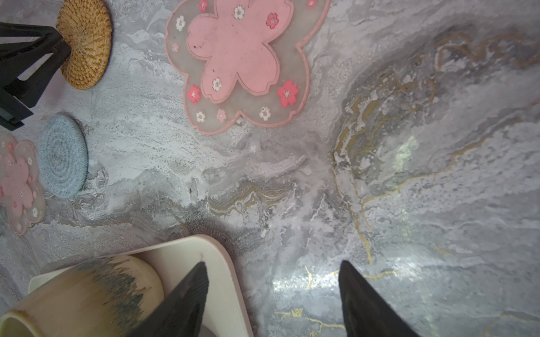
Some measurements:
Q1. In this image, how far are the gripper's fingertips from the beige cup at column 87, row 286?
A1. 6.3 inches away.

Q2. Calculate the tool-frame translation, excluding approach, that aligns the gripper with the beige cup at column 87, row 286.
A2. Move 5.7 inches left and 2.4 inches down.

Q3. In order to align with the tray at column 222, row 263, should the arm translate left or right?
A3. From what I can see, left.

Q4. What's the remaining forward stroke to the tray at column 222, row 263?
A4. Roughly 2.3 inches ahead of the tips.

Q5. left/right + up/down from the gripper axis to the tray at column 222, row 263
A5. Go 1.7 inches left and 2.7 inches down.

